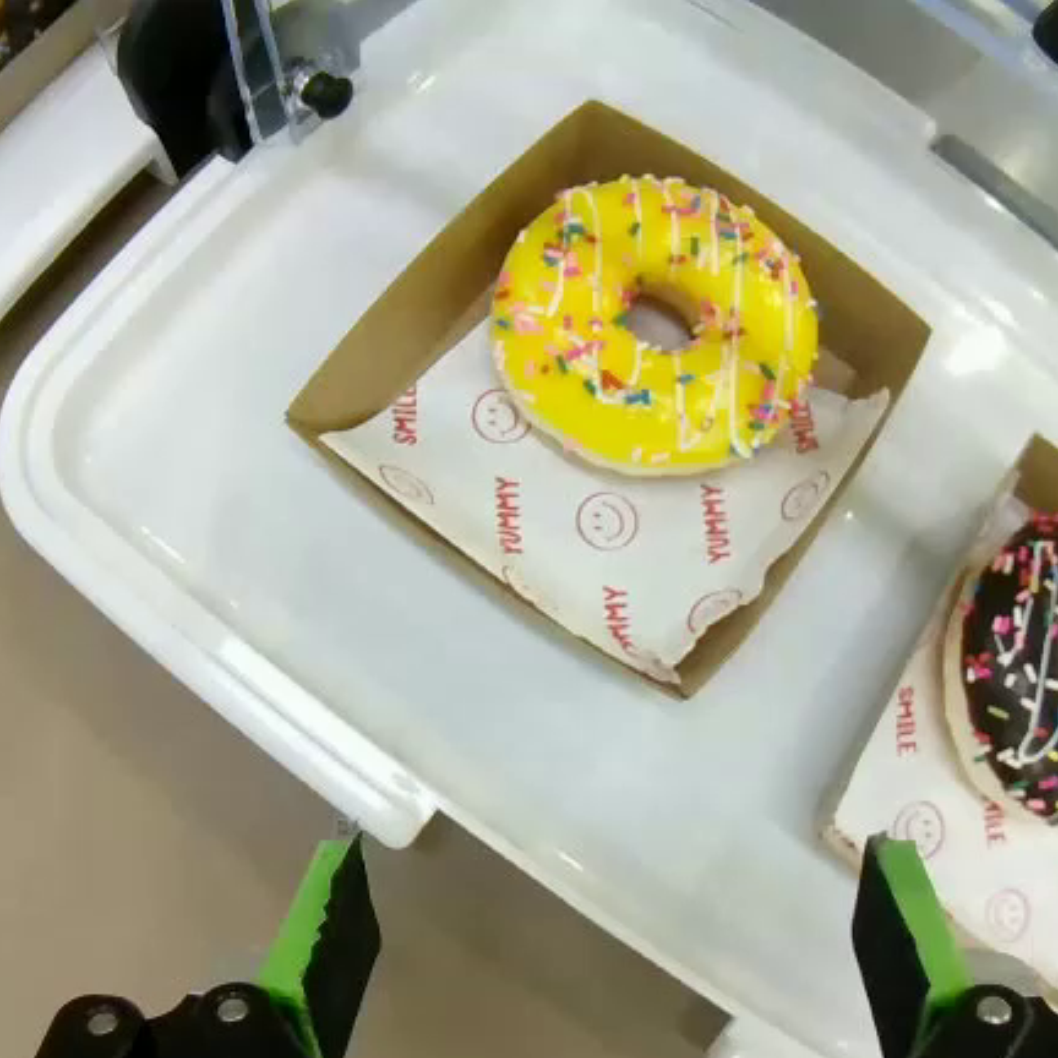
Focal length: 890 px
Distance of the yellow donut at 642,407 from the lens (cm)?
23.2cm.
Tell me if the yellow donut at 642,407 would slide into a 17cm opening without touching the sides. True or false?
True.
